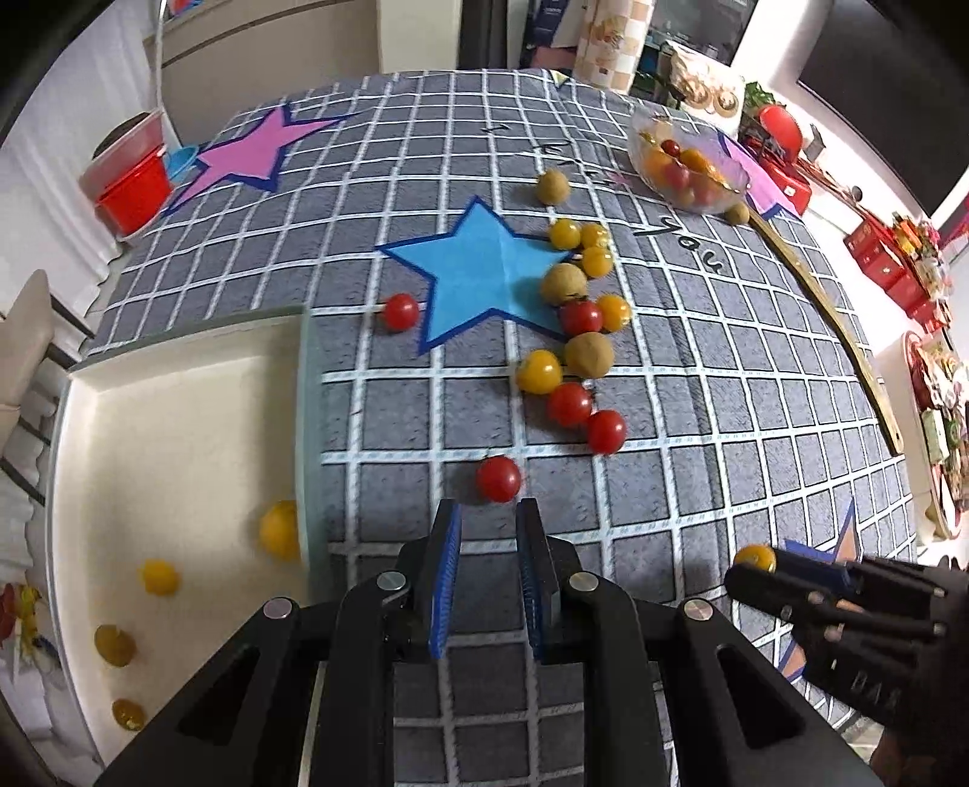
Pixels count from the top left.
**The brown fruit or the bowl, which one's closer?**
the brown fruit

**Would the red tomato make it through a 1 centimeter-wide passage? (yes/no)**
no

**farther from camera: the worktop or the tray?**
the worktop

